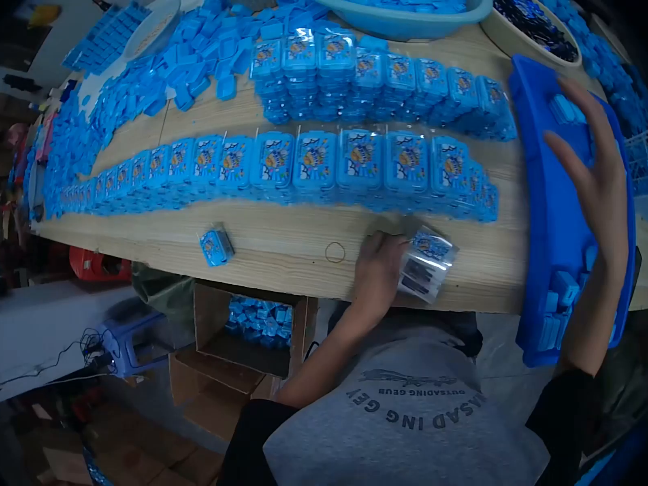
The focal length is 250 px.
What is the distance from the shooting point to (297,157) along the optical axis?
226 millimetres

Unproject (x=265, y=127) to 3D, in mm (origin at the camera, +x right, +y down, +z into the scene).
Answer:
(-108, -222, 430)

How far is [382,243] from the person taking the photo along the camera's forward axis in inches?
12.44

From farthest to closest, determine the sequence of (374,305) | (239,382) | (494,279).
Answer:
(239,382) > (494,279) > (374,305)

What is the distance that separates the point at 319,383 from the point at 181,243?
15.39 inches

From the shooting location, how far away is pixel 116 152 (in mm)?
535

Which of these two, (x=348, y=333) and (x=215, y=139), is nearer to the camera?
(x=215, y=139)

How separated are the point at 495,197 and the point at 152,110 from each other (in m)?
0.80

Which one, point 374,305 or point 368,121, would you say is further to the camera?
point 368,121

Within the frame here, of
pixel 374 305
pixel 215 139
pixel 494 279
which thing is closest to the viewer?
pixel 215 139

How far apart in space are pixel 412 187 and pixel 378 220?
177 mm

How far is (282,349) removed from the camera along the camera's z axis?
3.461 feet

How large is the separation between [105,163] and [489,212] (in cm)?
101.7

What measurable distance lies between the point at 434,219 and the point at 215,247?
0.36 m

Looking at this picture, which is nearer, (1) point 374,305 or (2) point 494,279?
(1) point 374,305

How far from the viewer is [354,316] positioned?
306 mm

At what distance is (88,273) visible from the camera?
3.335ft

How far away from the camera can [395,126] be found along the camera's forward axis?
374mm

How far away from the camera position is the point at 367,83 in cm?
26.1

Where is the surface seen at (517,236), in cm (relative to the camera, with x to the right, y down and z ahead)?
(35.1, -1.5, 35.2)

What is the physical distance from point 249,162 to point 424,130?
0.997ft

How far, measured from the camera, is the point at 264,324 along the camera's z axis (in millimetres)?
1049

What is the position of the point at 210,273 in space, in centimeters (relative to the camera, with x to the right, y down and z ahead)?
(-22.7, 6.1, 46.1)
